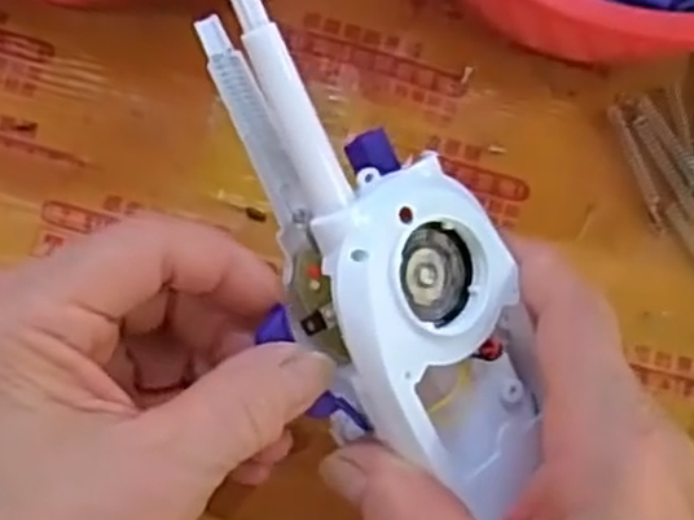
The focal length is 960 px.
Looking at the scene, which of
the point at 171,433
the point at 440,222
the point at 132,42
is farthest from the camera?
the point at 132,42

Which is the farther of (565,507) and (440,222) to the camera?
(440,222)

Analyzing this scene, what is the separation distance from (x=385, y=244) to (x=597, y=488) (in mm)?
79

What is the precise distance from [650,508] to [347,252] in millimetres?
96

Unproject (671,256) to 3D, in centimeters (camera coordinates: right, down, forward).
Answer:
(11.3, -0.1, 33.5)

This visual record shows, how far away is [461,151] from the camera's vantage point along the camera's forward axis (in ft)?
1.115

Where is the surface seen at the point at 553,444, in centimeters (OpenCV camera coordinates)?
(5.2, 4.6, 23.9)

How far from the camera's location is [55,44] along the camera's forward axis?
13.25 inches

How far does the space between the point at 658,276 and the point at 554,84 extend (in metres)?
0.077

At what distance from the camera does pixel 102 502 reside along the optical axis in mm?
207

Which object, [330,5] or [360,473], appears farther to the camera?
[330,5]

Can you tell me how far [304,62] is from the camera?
343mm

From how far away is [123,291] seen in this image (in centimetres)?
22.9

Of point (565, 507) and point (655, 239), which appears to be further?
point (655, 239)

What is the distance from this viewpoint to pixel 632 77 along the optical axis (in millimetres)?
349

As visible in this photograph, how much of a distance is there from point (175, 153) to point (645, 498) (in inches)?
7.43

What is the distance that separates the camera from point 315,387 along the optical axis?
0.820 ft

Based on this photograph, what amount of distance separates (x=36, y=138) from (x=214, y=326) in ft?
0.371

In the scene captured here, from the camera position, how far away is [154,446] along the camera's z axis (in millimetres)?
215

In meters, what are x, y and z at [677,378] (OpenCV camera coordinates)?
(0.113, 0.040, 0.328)

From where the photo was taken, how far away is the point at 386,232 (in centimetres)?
24.5

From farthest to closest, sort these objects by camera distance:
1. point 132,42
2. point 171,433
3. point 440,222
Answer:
point 132,42 > point 440,222 > point 171,433

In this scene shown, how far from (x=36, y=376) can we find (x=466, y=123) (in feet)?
0.608
